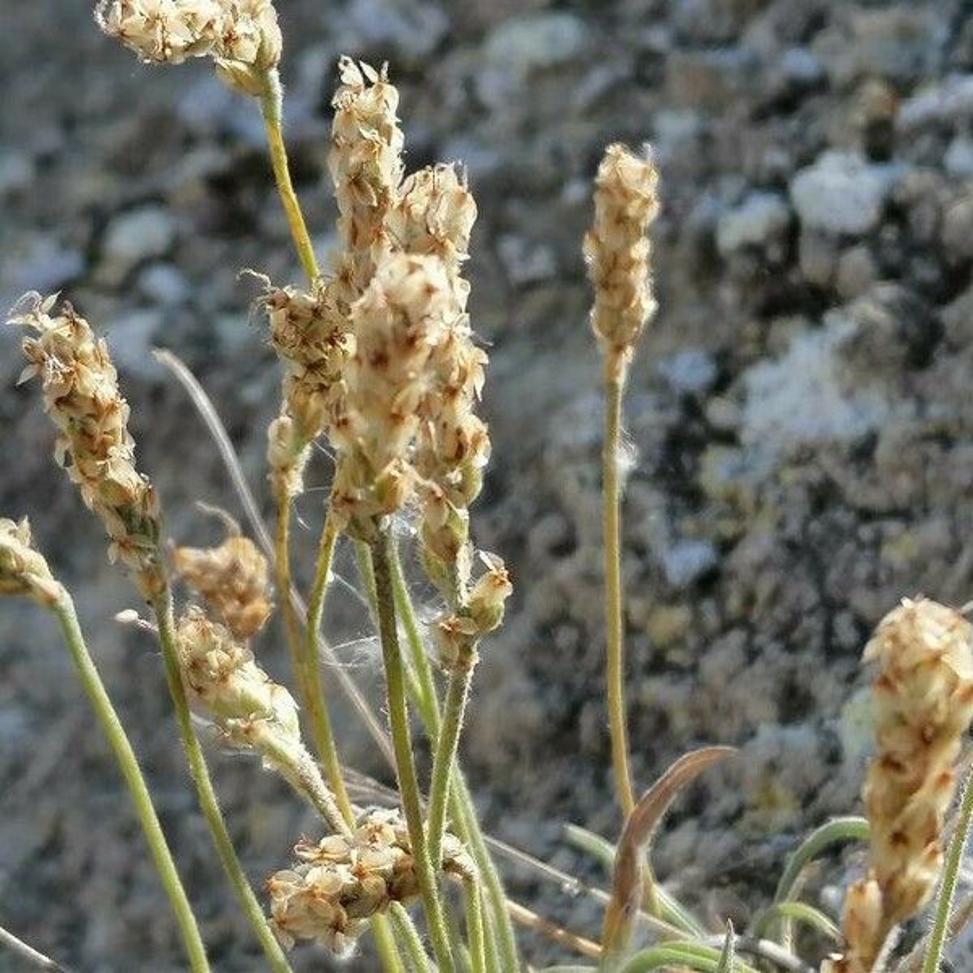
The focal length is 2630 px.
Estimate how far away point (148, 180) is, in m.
0.376
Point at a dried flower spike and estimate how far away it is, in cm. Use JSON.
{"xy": [93, 433], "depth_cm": 20.4}
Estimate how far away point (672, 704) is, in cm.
29.1
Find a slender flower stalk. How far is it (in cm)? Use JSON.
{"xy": [618, 349], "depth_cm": 24.2}
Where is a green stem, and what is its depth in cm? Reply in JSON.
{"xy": [615, 591], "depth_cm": 25.2}
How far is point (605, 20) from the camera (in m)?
0.367
